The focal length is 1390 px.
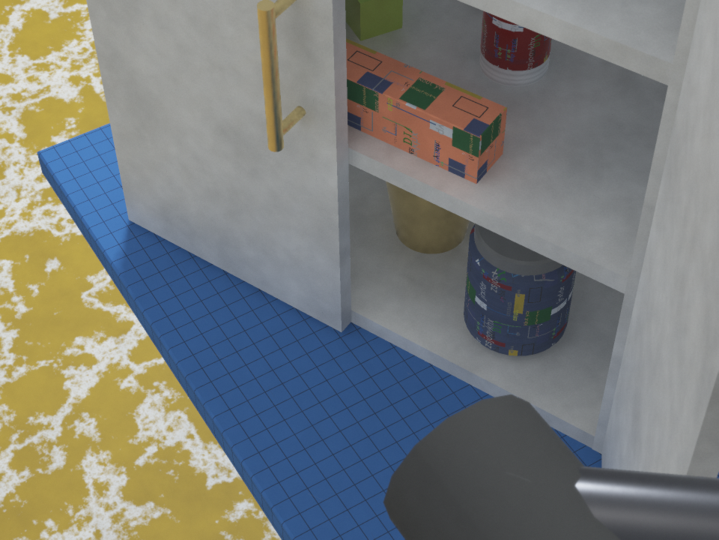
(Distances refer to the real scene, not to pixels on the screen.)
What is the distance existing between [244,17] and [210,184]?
0.19 metres

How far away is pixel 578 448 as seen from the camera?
3.412 feet

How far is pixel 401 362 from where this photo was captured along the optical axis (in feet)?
3.59

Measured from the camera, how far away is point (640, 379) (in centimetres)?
84.3

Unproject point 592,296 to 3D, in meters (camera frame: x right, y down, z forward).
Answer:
(0.188, 0.021, 1.118)

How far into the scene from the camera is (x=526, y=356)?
1078 mm

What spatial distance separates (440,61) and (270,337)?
0.26 meters

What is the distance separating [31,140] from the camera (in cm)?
227.3

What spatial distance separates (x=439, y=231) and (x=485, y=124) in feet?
0.68

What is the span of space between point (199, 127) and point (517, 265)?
259 millimetres

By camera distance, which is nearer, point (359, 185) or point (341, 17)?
point (341, 17)

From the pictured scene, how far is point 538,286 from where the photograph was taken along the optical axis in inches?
39.79

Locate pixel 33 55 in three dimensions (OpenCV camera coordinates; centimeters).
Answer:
(-56.7, -37.3, 241.5)

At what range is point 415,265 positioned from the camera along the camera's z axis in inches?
44.92

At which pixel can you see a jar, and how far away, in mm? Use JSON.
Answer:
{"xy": [514, 295], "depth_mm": 1018}

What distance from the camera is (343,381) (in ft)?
3.55

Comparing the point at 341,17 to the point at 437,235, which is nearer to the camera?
the point at 341,17

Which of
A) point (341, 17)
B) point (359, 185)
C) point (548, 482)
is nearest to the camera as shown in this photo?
point (548, 482)
